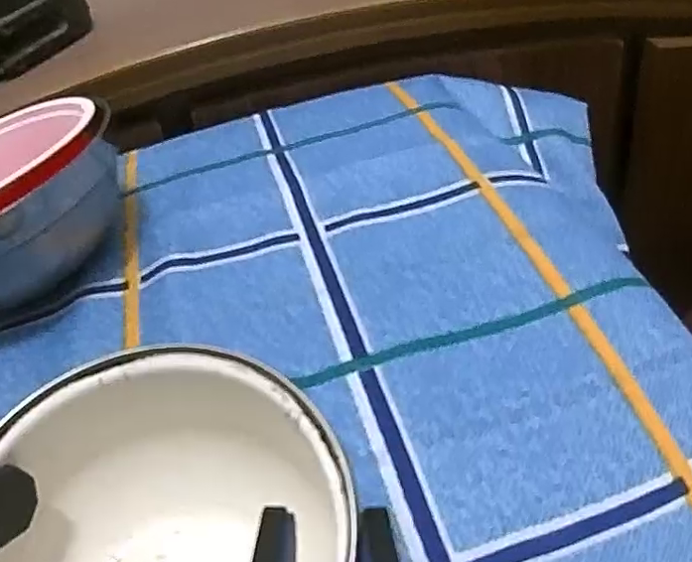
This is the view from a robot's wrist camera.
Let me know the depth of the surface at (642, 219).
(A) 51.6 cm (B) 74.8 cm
A
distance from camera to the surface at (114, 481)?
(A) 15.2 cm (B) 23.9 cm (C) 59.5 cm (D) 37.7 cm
A
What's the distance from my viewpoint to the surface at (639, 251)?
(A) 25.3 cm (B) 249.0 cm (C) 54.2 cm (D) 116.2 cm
C
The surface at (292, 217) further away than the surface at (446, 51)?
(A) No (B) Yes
A
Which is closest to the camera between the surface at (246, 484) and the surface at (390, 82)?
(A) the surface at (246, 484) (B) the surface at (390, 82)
A
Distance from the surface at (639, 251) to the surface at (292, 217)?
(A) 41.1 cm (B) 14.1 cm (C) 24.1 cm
A
